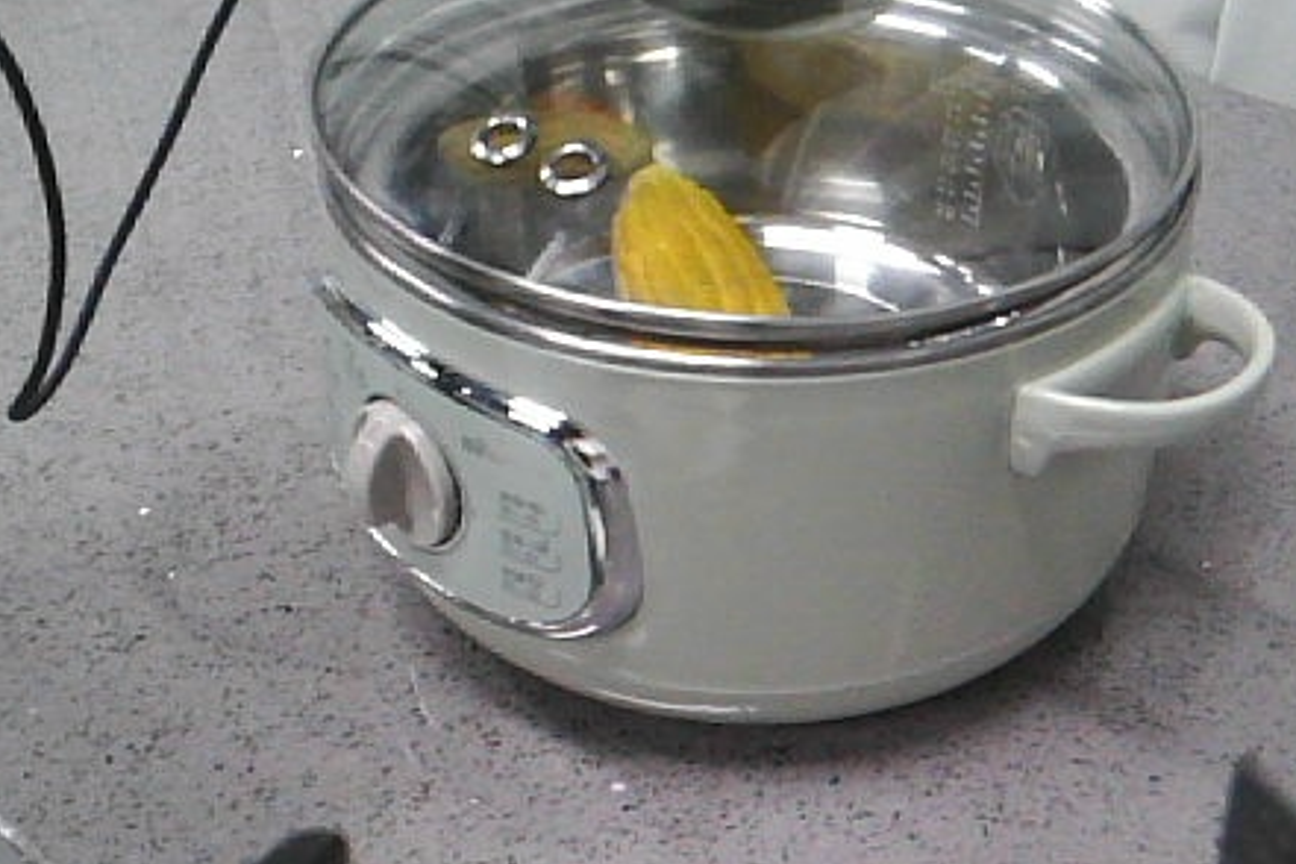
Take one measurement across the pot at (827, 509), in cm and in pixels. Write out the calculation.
Actual size ≈ 23.1 cm
Edges: (331, 341), (1263, 319)
Apparent size = √((1263 - 331)² + (341 - 319)²) = 932 px
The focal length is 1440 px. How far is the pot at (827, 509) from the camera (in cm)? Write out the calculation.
Depth = focal length × actual size / apparent size = 1440 × 23.1 / 932 = 35.7 cm
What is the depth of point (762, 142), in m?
0.495
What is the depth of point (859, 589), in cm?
35.5
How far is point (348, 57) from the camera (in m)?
0.409
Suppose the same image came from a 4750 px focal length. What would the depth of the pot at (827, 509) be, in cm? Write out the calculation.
Depth = focal length × actual size / apparent size = 4750 × 23.1 / 932 = 117.7 cm
